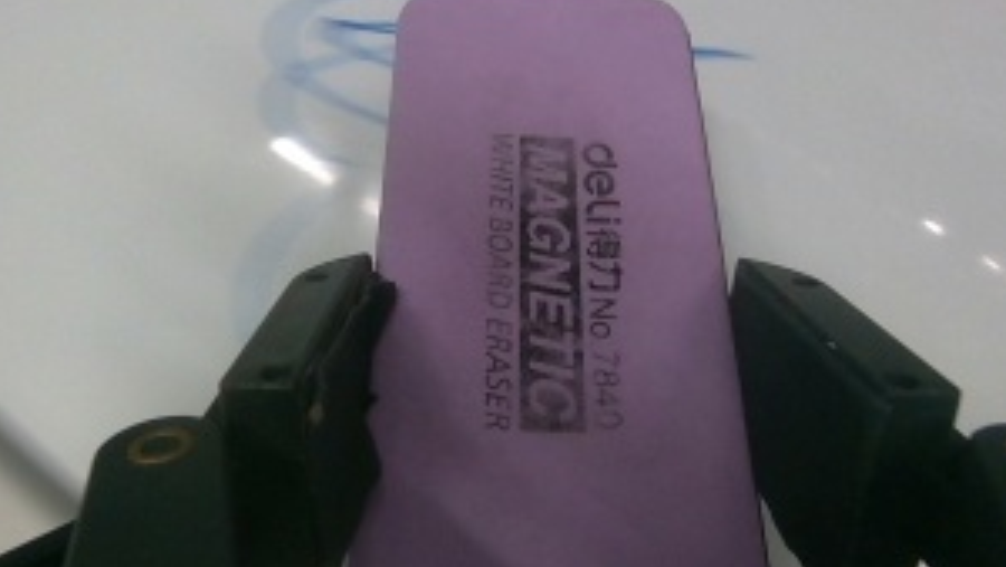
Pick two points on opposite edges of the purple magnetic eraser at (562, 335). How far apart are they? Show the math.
True size: about 4.1 cm
Edges: (387, 335), (729, 335)
Size in pixels = 729 - 387 = 342 px
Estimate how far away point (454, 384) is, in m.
0.086
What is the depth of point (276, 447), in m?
0.068
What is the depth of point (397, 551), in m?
0.079
